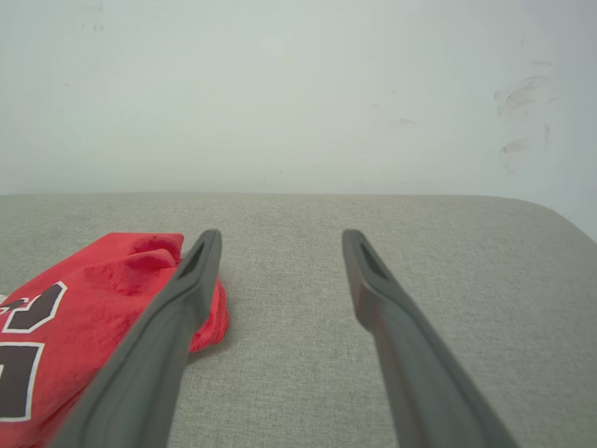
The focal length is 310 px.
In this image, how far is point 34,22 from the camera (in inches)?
19.40

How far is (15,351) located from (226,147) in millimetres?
499

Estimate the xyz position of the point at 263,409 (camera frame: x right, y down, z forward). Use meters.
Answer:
(-0.024, 0.131, 0.212)

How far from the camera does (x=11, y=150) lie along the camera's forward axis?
638 millimetres

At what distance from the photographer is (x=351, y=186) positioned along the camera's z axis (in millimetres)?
642

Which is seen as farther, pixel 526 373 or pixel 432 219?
pixel 432 219

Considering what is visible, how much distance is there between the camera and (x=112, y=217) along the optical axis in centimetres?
42.1

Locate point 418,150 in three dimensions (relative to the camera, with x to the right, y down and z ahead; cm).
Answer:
(22.9, -14.0, 59.2)

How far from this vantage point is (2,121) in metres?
0.60

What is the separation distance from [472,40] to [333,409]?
568 mm

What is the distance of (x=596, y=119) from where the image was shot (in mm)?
544

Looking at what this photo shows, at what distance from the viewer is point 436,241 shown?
369 millimetres

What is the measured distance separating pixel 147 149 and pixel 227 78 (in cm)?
23.3

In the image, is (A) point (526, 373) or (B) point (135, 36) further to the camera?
(B) point (135, 36)

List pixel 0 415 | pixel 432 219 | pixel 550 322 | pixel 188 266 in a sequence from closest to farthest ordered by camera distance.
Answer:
pixel 188 266 < pixel 0 415 < pixel 550 322 < pixel 432 219

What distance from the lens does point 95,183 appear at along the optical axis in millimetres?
670

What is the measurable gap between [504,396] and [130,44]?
69.3 cm

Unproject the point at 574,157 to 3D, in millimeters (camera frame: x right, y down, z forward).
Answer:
(519, -125, 583)

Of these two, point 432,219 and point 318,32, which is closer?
point 432,219

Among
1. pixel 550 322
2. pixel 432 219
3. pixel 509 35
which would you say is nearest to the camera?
pixel 550 322

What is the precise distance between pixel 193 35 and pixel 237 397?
0.55 m

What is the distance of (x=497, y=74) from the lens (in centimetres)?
51.4

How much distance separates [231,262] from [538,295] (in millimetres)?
307
